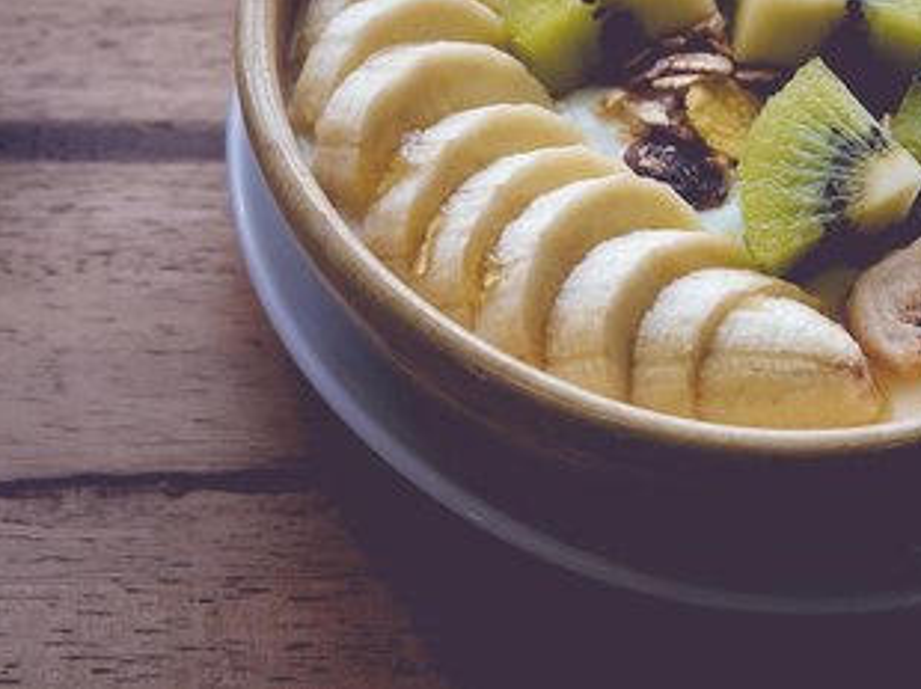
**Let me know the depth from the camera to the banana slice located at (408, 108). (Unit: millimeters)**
approximately 464 millimeters

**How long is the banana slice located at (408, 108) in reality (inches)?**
approximately 1.4 inches

